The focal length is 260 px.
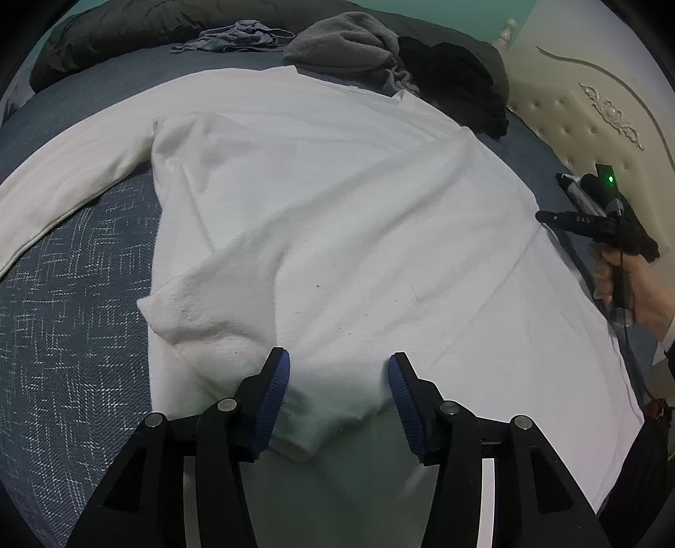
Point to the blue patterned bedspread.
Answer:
(76, 295)

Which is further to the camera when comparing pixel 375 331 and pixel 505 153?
pixel 505 153

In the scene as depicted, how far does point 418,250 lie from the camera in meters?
0.162

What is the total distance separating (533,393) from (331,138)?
259 mm

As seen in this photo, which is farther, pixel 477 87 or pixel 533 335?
pixel 477 87

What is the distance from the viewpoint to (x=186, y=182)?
5.09 inches

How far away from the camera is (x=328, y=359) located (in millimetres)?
116

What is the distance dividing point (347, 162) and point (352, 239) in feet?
0.242

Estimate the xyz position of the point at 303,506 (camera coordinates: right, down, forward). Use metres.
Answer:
(-0.014, 0.092, 0.081)

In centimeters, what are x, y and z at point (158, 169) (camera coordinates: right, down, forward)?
(-11.3, -7.5, 12.4)

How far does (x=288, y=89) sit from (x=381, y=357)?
29.6 cm

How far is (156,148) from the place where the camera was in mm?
121

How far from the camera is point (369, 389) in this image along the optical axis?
113 mm

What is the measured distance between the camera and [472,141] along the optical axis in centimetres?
32.4

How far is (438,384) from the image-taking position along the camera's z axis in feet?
0.410

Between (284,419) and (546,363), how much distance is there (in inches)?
8.11

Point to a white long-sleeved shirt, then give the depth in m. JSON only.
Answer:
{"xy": [338, 202], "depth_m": 0.159}

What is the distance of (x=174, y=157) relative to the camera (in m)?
0.129

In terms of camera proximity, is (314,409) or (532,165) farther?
(532,165)
